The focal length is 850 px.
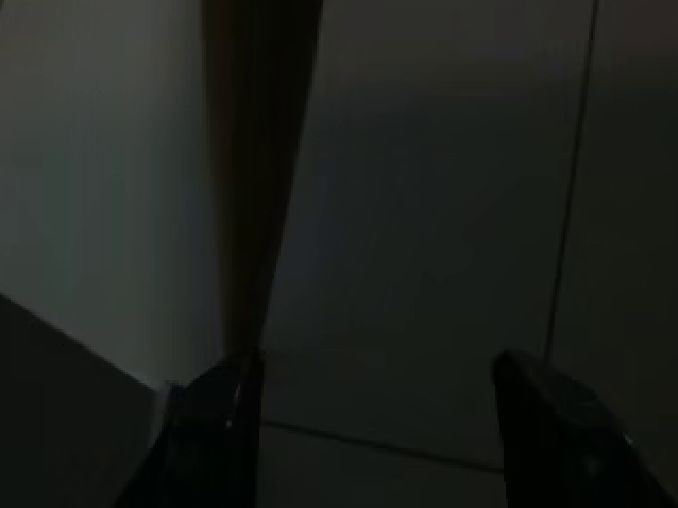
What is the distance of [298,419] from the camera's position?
74.5 centimetres

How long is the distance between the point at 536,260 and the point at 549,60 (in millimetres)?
204

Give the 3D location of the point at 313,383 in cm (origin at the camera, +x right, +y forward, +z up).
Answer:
(-2.3, 75.4, -11.6)

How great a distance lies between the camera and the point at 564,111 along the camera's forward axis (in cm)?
81.4

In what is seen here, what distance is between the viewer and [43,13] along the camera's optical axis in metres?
0.897

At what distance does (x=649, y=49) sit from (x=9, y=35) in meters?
0.653

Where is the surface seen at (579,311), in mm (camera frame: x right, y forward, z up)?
(212, 753, -51)

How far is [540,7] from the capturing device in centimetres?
84.7

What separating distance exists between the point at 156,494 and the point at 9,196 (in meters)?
0.826

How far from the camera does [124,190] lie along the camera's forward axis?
0.830 meters

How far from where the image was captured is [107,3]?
0.895m

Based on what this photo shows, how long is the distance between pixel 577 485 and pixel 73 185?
81.3cm

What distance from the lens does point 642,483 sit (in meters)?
0.082

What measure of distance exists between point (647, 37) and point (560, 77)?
94mm

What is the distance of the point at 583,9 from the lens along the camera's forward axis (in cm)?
84.2

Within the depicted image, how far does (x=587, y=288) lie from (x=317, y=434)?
0.273 m

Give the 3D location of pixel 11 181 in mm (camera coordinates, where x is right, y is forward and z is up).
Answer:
(-329, 843, 73)

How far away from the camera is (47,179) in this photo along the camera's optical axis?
2.755 feet
